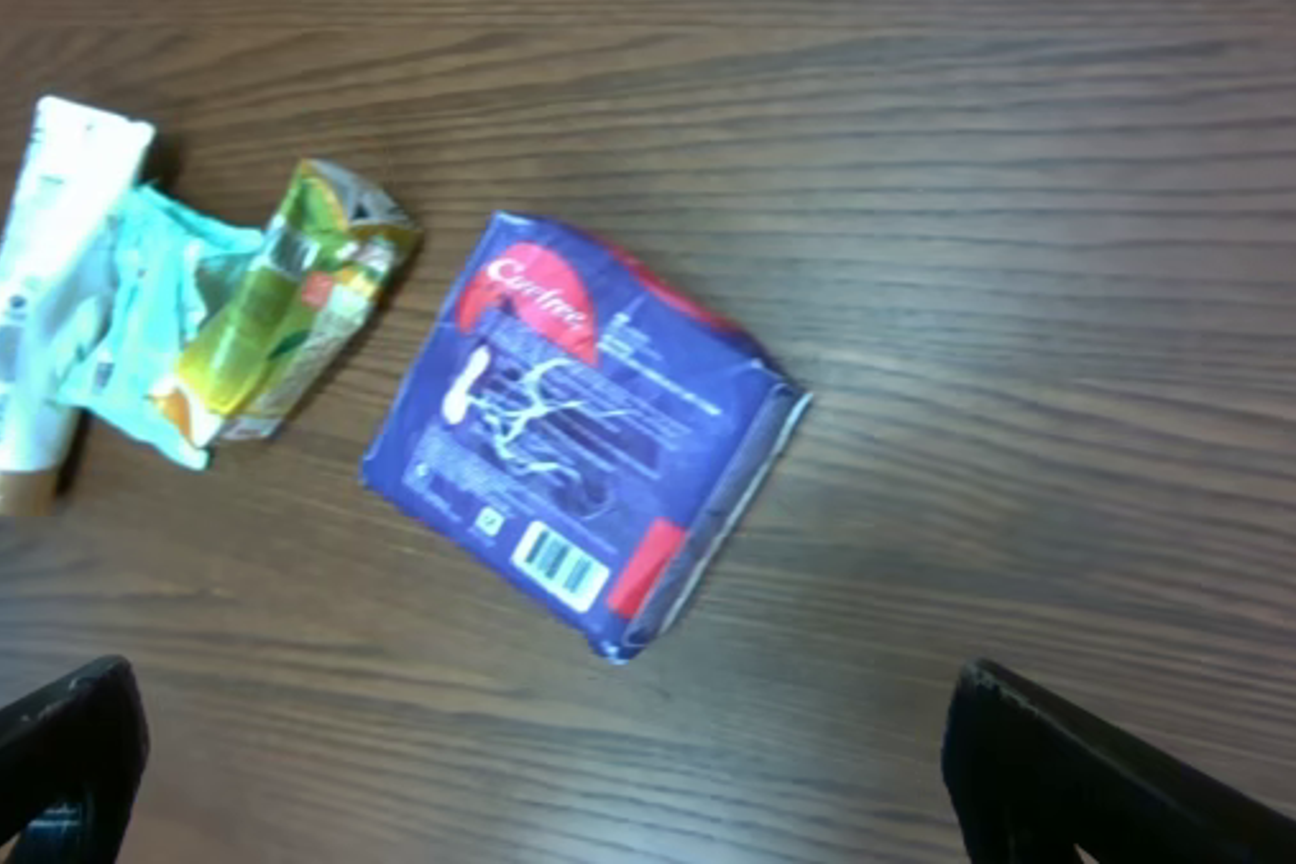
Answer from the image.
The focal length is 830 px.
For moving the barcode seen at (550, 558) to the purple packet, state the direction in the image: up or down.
up
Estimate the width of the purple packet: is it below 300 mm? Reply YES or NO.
YES
